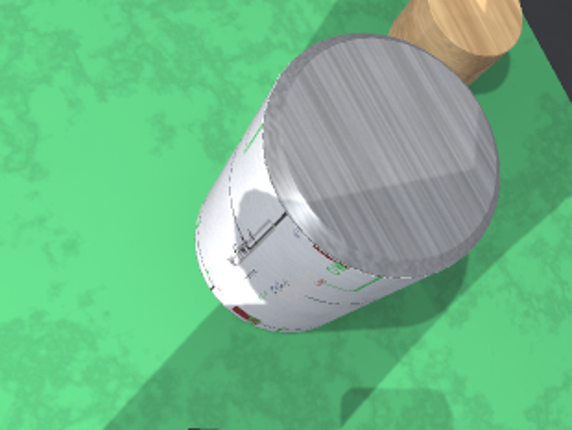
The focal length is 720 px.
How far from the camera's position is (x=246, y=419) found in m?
0.28

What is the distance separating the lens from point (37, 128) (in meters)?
0.29

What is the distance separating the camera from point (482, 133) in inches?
8.32

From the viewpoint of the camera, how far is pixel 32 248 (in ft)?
0.89

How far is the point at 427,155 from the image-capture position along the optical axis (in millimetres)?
203

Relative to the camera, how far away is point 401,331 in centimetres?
30.6

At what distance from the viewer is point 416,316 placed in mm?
310

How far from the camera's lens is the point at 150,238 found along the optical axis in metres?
0.29

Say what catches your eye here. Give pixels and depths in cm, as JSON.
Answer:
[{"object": "can", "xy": [347, 185], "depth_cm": 19.3}, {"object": "cylinder", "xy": [462, 17], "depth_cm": 31.4}]
